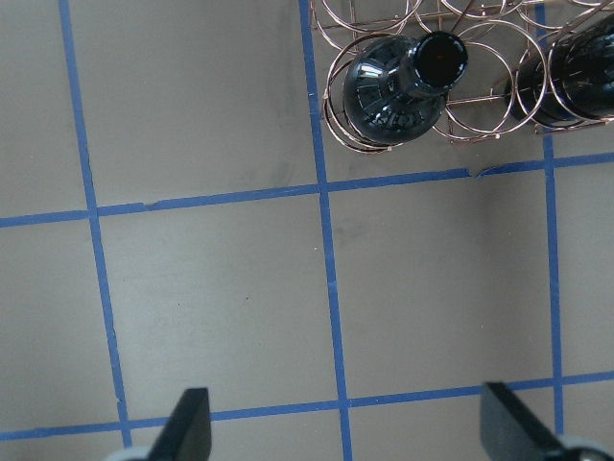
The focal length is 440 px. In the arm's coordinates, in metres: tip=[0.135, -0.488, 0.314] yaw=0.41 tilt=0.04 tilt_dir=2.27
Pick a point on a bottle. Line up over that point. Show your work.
Bottle: at (404, 109)
Going straight down, the gripper lands at: (325, 269)
Error right in the picture: about 0.050 m
Error up in the picture: about 0.131 m
Picture right, in the arm's axes = (cos(yaw), sin(yaw)) = (cos(0.41), sin(0.41)) = (0.917, 0.399)
Picture up, in the arm's axes = (-sin(yaw), cos(yaw)) = (-0.399, 0.917)
Move = error right * picture right + error up * picture up = 0.050 * (0.917, 0.399) + 0.131 * (-0.399, 0.917) = (-0.006, 0.140) m
Target = tip + move = (0.135, -0.488) + (-0.006, 0.140) = (0.129, -0.348) m
Length of the move = sqrt((-0.006)^2 + 0.140^2) = 0.140 m
Already lined up (within 0.02 m)? 0.140 >= 0.02, so no
